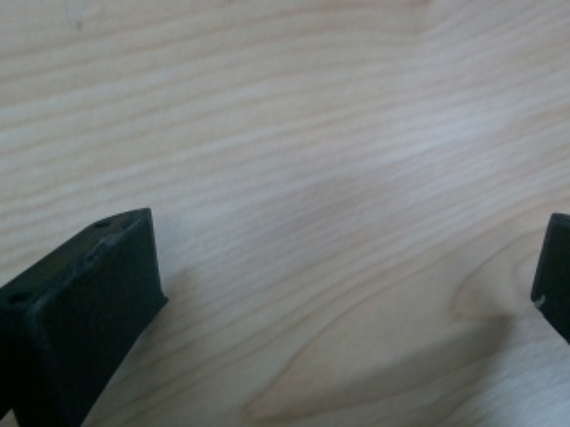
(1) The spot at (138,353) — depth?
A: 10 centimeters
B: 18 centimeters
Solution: A
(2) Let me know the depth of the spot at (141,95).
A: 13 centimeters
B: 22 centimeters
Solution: A
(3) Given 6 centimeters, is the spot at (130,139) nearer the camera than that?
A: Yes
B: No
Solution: B
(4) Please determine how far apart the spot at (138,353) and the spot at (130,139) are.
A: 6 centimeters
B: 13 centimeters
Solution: A
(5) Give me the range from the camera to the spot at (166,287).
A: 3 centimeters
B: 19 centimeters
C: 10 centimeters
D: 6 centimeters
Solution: C
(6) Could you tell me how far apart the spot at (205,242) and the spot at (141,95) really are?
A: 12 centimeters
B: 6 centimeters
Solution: B
